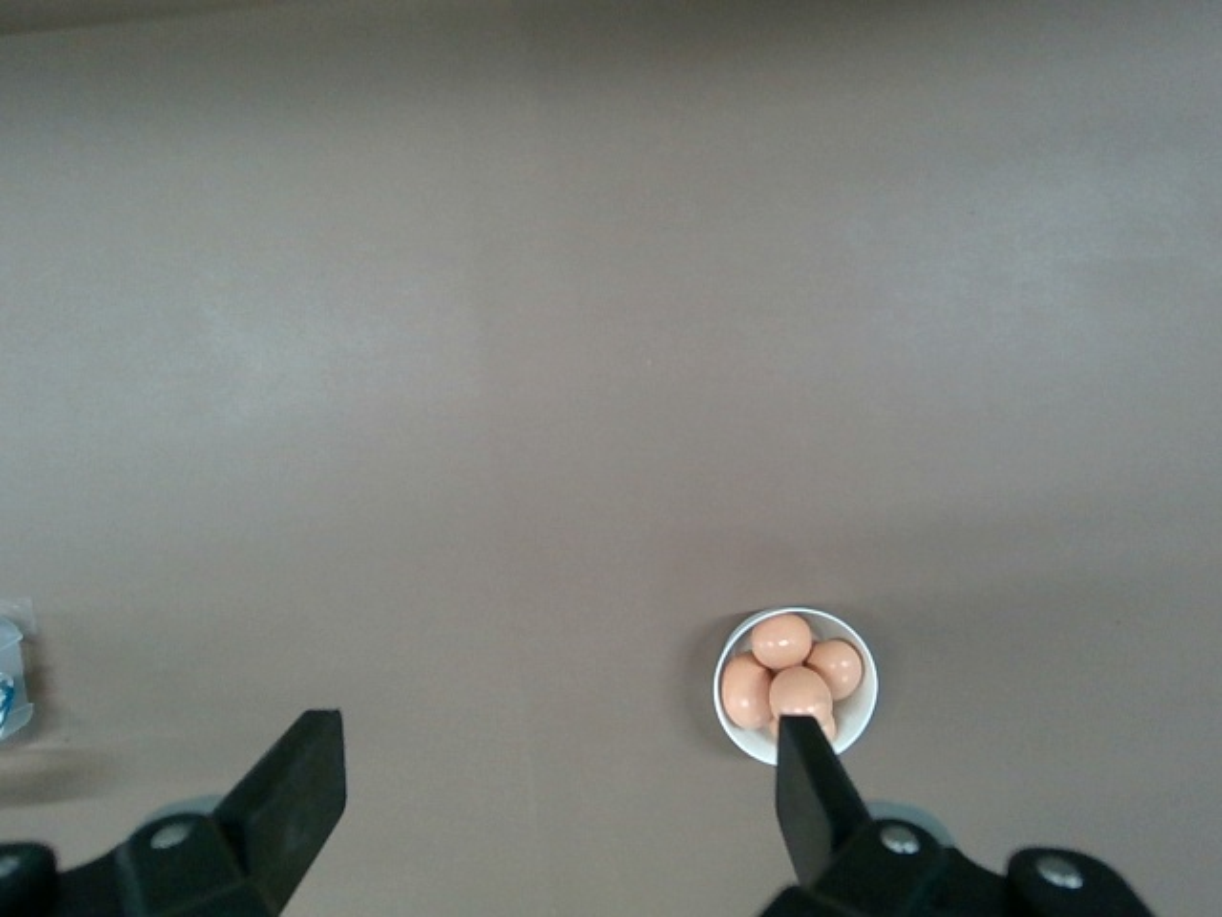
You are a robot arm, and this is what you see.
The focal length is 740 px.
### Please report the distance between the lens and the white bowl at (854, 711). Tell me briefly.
In this image, the depth of the white bowl at (854, 711) is roughly 0.534 m.

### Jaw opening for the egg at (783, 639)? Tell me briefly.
The span of the egg at (783, 639) from edge to edge is 0.044 m.

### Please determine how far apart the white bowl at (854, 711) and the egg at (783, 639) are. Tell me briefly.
The estimated distance from the egg at (783, 639) to the white bowl at (854, 711) is 0.079 m.

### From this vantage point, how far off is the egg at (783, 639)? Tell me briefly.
In this image, the depth of the egg at (783, 639) is roughly 0.522 m.

